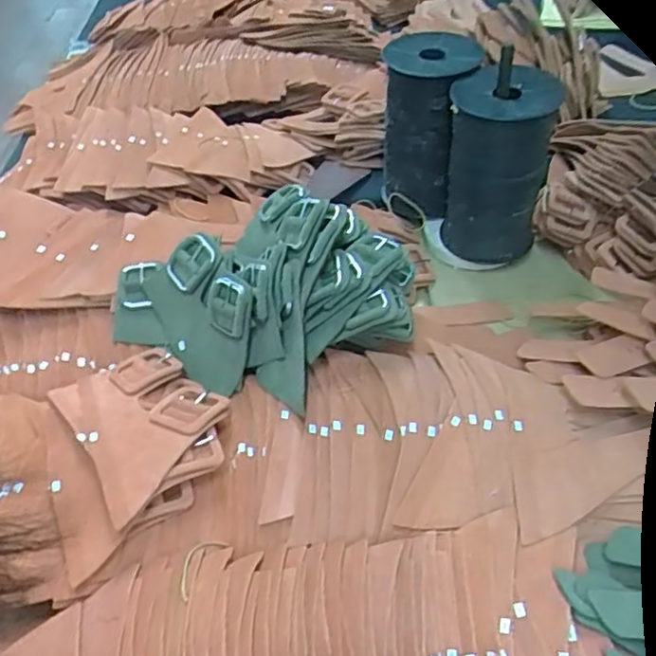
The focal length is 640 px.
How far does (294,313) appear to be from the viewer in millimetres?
507

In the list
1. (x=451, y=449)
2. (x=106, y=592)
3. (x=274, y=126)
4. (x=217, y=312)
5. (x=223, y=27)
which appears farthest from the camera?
(x=223, y=27)

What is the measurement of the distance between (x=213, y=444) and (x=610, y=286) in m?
0.37

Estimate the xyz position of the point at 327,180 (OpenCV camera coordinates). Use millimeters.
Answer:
(-1, -177, 771)

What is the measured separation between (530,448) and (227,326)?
25.7 cm

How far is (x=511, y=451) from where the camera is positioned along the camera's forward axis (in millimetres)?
482

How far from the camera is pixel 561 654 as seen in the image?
1.214 feet

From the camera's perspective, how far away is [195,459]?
46.4 cm

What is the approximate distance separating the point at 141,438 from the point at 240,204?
0.34 m

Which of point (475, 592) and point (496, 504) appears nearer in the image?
point (475, 592)

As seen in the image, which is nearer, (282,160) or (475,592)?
(475,592)

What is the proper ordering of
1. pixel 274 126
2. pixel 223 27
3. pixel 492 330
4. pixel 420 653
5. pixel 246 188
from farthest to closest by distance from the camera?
pixel 223 27 > pixel 274 126 > pixel 246 188 > pixel 492 330 > pixel 420 653

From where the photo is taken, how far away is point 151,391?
1.699 ft

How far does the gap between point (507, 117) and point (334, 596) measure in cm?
41.4

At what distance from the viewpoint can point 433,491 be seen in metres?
0.46

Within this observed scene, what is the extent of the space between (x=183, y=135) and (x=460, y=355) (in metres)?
0.45

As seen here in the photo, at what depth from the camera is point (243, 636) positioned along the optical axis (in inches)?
15.19

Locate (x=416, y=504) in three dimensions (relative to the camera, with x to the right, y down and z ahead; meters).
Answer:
(0.063, 0.126, 0.458)

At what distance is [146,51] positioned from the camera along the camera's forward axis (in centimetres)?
94.9

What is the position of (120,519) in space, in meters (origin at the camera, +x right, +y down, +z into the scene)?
(-0.141, 0.130, 0.436)

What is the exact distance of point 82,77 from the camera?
0.91m

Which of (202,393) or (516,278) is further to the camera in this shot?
(516,278)

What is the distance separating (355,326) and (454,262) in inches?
8.53
